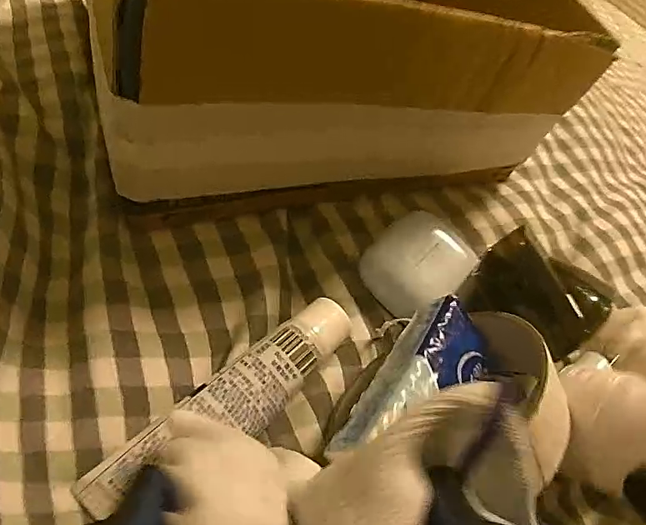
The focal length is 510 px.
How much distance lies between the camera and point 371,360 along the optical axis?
0.642ft

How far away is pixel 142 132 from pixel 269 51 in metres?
0.046

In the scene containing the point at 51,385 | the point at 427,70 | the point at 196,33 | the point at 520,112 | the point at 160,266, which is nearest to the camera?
the point at 196,33

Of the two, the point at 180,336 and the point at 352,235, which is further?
the point at 352,235

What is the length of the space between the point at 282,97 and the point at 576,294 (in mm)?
136

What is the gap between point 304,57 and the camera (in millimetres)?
148

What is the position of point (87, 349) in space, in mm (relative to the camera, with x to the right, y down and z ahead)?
(-81, 28, 161)

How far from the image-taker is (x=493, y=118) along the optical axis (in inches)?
8.41

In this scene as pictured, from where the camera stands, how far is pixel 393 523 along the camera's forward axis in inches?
3.64

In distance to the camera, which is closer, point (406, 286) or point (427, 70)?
point (427, 70)

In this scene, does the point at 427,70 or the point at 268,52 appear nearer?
the point at 268,52

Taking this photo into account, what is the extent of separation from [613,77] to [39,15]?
521mm

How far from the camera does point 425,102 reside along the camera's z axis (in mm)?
186

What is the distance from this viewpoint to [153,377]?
0.535ft

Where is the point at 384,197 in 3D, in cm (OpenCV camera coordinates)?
(3.0, -3.2, 24.8)

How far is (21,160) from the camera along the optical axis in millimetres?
177

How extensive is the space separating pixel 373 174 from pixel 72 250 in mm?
130

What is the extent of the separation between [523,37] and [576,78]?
0.059 meters

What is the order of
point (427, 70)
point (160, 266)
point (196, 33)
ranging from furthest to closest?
point (160, 266) > point (427, 70) > point (196, 33)

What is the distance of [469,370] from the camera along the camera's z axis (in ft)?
0.541

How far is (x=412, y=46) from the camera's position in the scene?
158 millimetres

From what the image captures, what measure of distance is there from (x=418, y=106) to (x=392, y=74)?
0.080 feet

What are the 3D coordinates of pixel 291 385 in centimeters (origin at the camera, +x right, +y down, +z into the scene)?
(-1.1, 4.3, 17.5)
